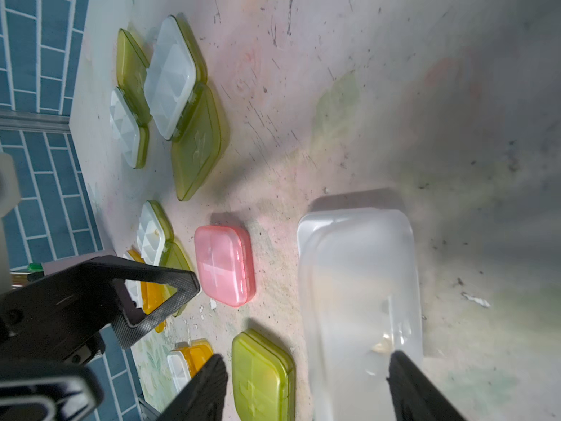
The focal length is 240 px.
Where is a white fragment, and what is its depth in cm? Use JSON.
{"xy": [479, 301], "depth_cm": 11.9}
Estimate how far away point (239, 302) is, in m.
0.22
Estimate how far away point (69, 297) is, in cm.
15.3
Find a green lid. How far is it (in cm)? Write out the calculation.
Pixel: (197, 145)
Opposite edges: (178, 198), (214, 101)
Size in the image = sqrt((214 - 178)^2 + (198 - 101)^2) = 103 px
Real size: about 10.0 cm
Depth = focal length * real size / size in the image = 240 * 10.0 / 103 = 23.3 cm
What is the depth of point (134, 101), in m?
0.33
